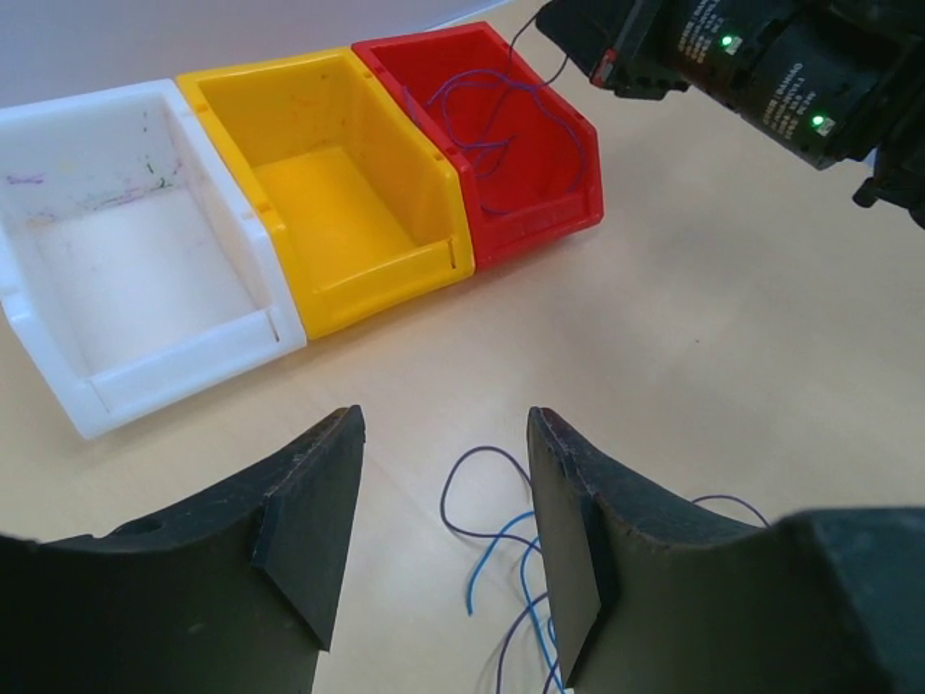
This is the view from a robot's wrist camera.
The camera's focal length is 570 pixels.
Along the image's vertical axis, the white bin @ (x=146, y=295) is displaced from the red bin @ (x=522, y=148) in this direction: down.
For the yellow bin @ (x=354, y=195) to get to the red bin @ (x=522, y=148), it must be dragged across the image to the right.
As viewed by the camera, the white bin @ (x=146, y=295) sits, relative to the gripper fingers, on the left.
